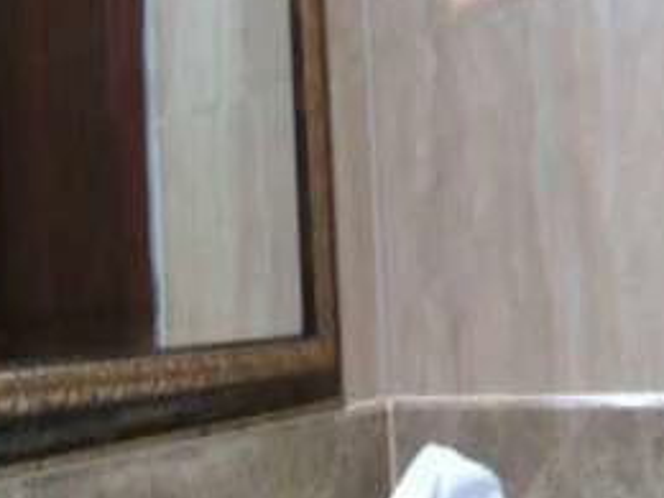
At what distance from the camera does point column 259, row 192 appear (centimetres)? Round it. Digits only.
96
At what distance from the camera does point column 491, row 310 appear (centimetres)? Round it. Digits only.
78
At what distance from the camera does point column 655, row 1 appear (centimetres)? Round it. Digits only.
70
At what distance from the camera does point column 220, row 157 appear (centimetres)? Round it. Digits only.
100
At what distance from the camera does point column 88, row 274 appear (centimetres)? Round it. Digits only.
129
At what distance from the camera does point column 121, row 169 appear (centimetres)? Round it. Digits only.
116
